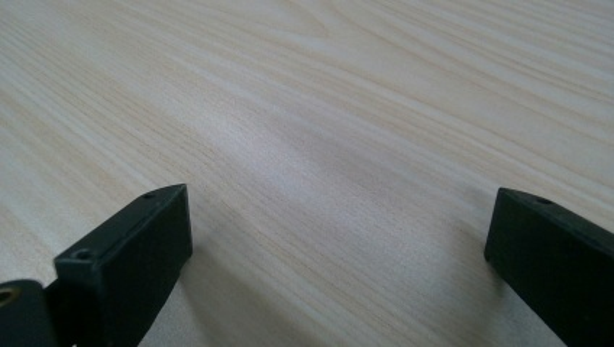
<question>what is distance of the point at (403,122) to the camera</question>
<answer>Close to 12.1 cm.</answer>
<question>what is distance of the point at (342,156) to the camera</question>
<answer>Close to 11.4 cm.</answer>
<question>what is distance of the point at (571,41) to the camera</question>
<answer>Close to 14.1 cm.</answer>
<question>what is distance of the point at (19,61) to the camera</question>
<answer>Close to 13.5 cm.</answer>
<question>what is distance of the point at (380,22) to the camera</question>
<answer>Close to 14.8 cm.</answer>
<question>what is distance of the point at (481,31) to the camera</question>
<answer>Close to 14.5 cm.</answer>
